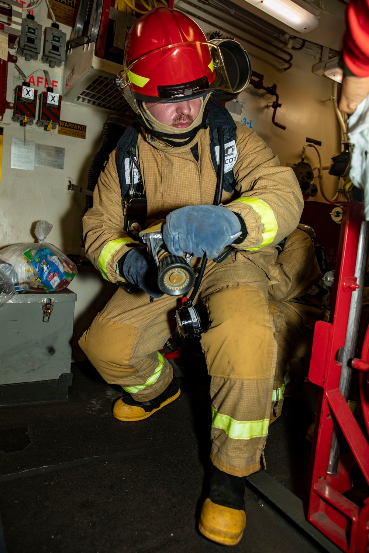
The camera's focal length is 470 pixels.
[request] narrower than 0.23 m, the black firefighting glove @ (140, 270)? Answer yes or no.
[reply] yes
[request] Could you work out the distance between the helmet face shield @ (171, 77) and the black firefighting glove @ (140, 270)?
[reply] 0.63 m
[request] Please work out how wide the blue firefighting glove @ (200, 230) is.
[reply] 0.13 m
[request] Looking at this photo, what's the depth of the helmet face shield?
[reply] 1.52 m
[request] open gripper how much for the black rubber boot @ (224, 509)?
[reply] 0.11 m
